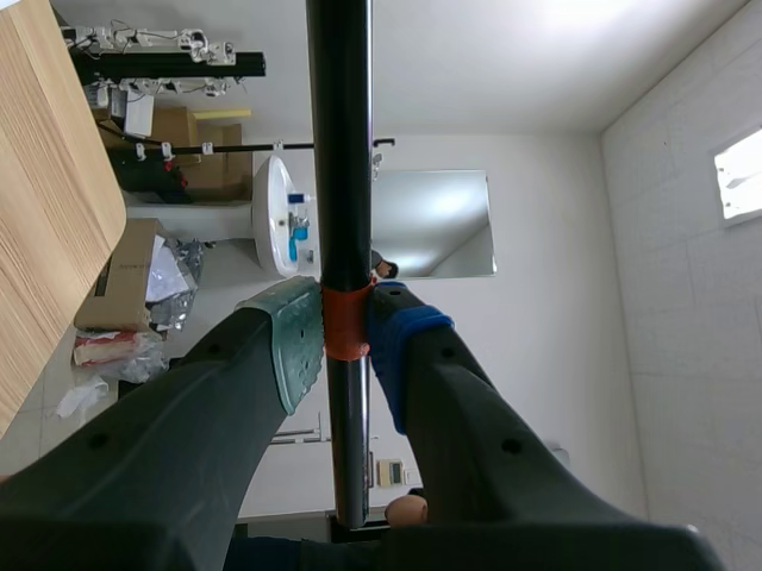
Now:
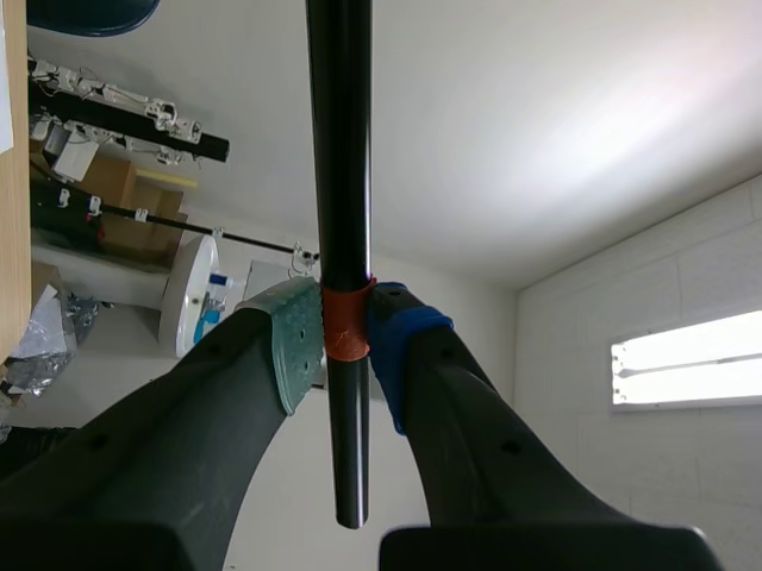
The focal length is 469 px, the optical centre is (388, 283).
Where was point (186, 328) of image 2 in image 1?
[280, 249]
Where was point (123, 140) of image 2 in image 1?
[171, 85]
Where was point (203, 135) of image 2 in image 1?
[237, 54]
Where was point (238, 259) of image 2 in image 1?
[307, 171]
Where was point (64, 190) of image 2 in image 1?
[139, 145]
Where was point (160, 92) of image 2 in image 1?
[186, 20]
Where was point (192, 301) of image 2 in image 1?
[278, 223]
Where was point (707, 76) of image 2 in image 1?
out of view
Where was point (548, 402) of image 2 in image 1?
[652, 239]
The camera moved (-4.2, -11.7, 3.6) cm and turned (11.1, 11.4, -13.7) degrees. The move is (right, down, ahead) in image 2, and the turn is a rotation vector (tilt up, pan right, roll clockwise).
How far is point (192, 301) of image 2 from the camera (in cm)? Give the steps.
Match in image 1: (278, 223)
Lens distortion: small
Without the rotation = (278, 223) rotated by (-11.1, -11.4, 13.7) degrees = (184, 275)
Disparity in y = 275 - 301 = -26 px
Pixels from centre = 275 - 283 = -8 px
Depth = (focal length · move down - pixels from centre · move ahead) / disparity = (469 · (-11.7) - (-8) · 3.6) / (-26) = (-5487.3 - (-28.8)) / (-26) = -5458.5 / (-26) = 209.9 cm
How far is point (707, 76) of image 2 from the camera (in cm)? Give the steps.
Match in image 1: out of view, so can't triangulate
Depth ≈ 123.6 cm
